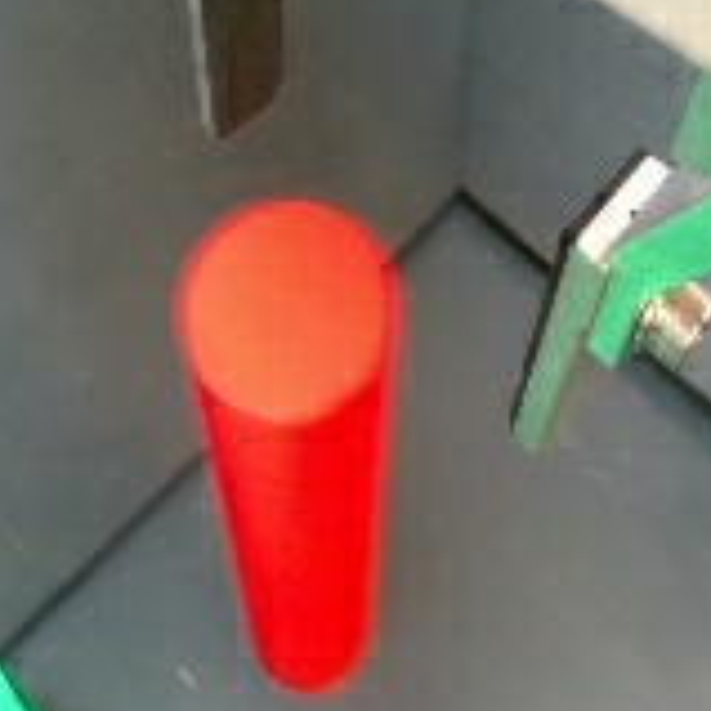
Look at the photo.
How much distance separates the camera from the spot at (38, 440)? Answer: 0.270 meters
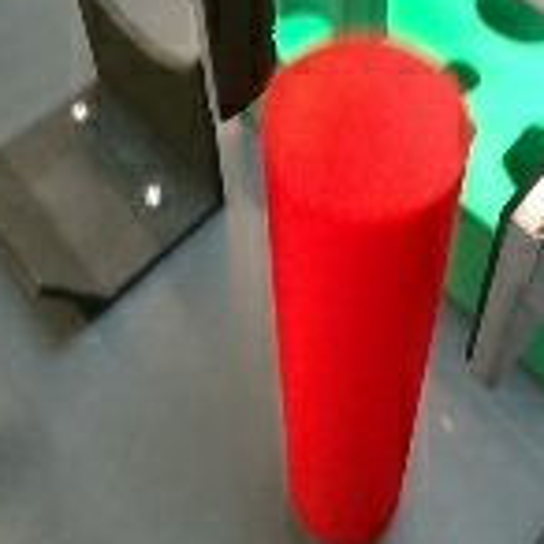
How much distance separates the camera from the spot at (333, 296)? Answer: 0.138 meters
